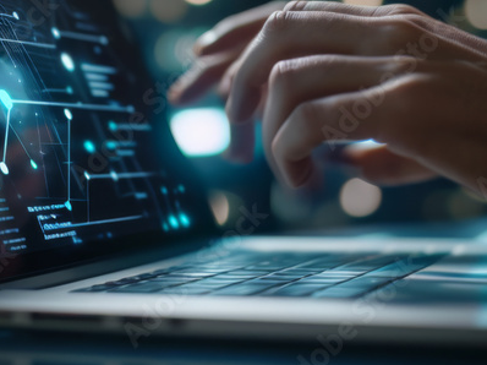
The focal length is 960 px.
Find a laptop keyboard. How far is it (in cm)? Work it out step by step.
Location: (274, 274)
Endpoints: (76, 289), (439, 256)
Apparent size = √((439 - 76)² + (289 - 256)²) = 364 px
Actual size ≈ 11.4 cm
Depth = focal length · actual size / apparent size = 960 · 11.4 / 364 = 30.1 cm
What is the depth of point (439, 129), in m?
0.331
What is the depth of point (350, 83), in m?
0.337
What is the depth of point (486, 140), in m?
0.333
